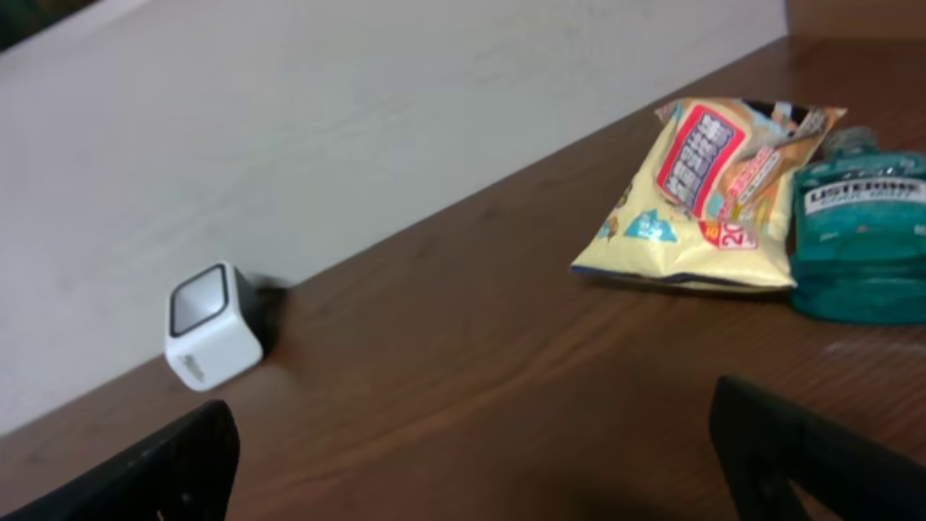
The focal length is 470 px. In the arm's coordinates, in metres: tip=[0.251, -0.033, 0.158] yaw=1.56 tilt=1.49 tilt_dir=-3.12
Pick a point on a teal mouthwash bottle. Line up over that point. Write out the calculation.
Teal mouthwash bottle: pixel (860, 190)
Where the gripper would land: below the picture
Offset right in the picture ~ 0.215 m
Offset up in the picture ~ 0.208 m
Picture right, in the arm's axes = (cos(yaw), sin(yaw)) = (cos(1.56), sin(1.56)) = (0.011, 1.000)
Picture up, in the arm's axes = (-sin(yaw), cos(yaw)) = (-1.000, 0.011)
Move = offset right * picture right + offset up * picture up = 0.215 * (0.011, 1.000) + 0.208 * (-1.000, 0.011) = (-0.206, 0.217) m
Target = tip + move = (0.251, -0.033) + (-0.206, 0.217) = (0.045, 0.184) m
Distance to move = sqrt((-0.206)**2 + 0.217**2) = 0.299 m
Lined up already (within 0.02 m)? 0.299 >= 0.02, so no
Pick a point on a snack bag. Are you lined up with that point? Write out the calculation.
Snack bag: pixel (692, 233)
Where the gripper would land: below the picture
Offset right in the picture ~ 0.112 m
Offset up in the picture ~ 0.200 m
Picture right, in the arm's axes = (cos(yaw), sin(yaw)) = (cos(1.56), sin(1.56)) = (0.011, 1.000)
Picture up, in the arm's axes = (-sin(yaw), cos(yaw)) = (-1.000, 0.011)
Move = offset right * picture right + offset up * picture up = 0.112 * (0.011, 1.000) + 0.200 * (-1.000, 0.011) = (-0.199, 0.114) m
Target = tip + move = (0.251, -0.033) + (-0.199, 0.114) = (0.052, 0.081) m
Distance to move = sqrt((-0.199)**2 + 0.114**2) = 0.229 m
Lined up (within 0.02 m)? 0.229 >= 0.02, so no
